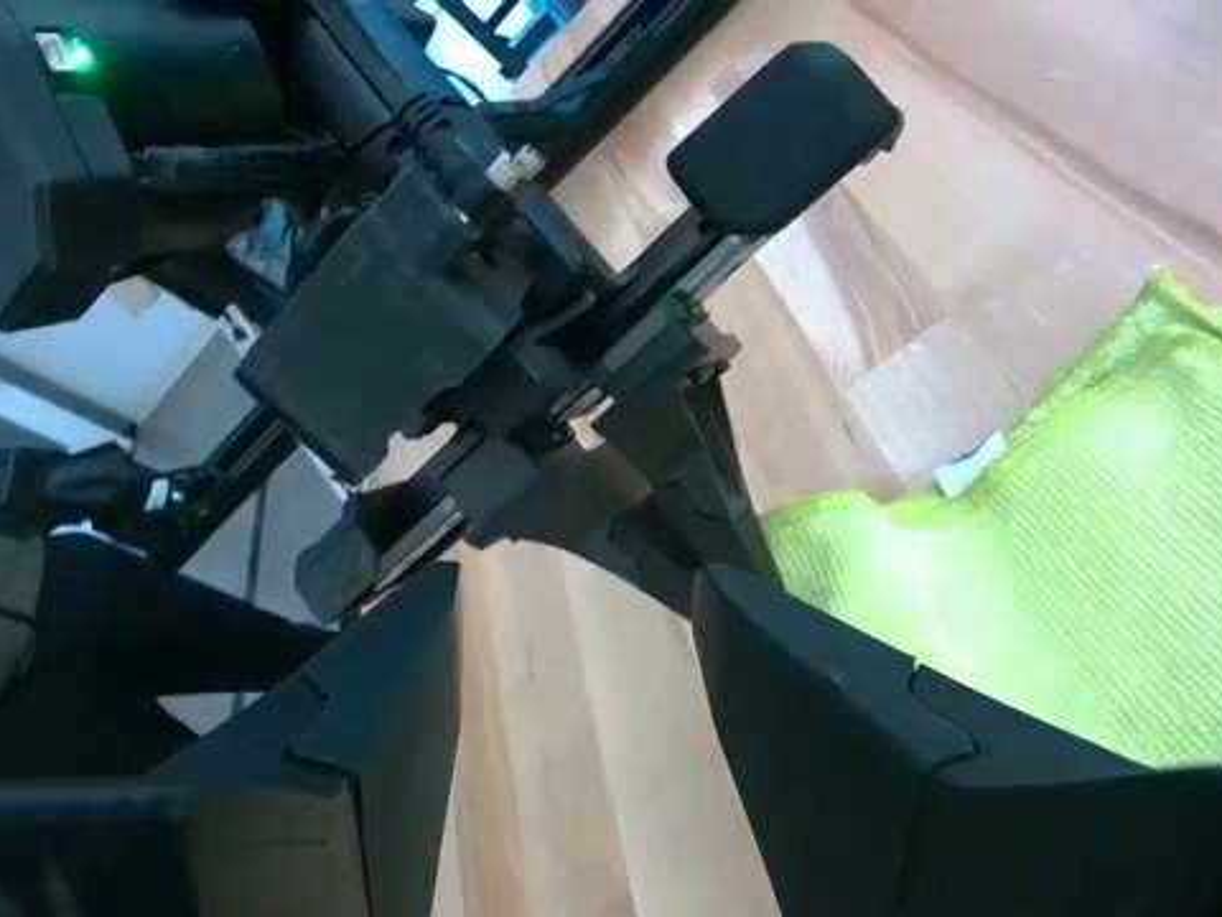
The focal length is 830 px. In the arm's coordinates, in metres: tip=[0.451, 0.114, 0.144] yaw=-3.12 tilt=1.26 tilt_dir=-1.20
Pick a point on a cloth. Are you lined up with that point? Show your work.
Cloth: at (1111, 587)
Going straight down, the gripper lands at: (1054, 854)
Offset right in the picture ≈ 0.037 m
Offset up in the picture ≈ 0.053 m
Picture right, in the arm's axes = (cos(yaw), sin(yaw)) = (cos(-3.12), sin(-3.12)) = (-1.000, -0.022)
Picture up, in the arm's axes = (-sin(yaw), cos(yaw)) = (0.022, -1.000)
Move = offset right · picture right + offset up · picture up = 0.037 · (-1.000, -0.022) + 0.053 · (0.022, -1.000) = (-0.036, -0.054) m
New position = tip + move = (0.451, 0.114) + (-0.036, -0.054) = (0.415, 0.060) m
Length of the move = √((-0.036)² + (-0.054)²) = 0.065 m
Lined up (within 0.02 m)? 0.065 ≥ 0.02, so no
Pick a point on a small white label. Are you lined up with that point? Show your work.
Small white label: at (968, 467)
Going straight down, the gripper lands at: (1054, 854)
Offset right in the picture ≈ 0.020 m, after correcting for the viewing angle (in raw pixels, the point is left of the landing spot)
Offset up in the picture ≈ 0.103 m
Picture right, in the arm's axes = (cos(yaw), sin(yaw)) = (cos(-3.12), sin(-3.12)) = (-1.000, -0.022)
Picture up, in the arm's axes = (-sin(yaw), cos(yaw)) = (0.022, -1.000)
Move = offset right · picture right + offset up · picture up = 0.020 · (-1.000, -0.022) + 0.103 · (0.022, -1.000) = (-0.018, -0.103) m
New position = tip + move = (0.451, 0.114) + (-0.018, -0.103) = (0.433, 0.011) m
Length of the move = √((-0.018)² + (-0.103)²) = 0.105 m
Lined up (within 0.02 m)? 0.105 ≥ 0.02, so no
